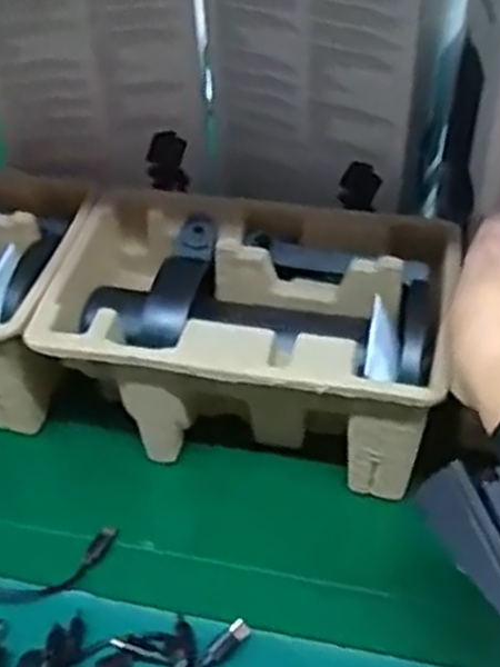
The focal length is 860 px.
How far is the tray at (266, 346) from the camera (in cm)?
52.3
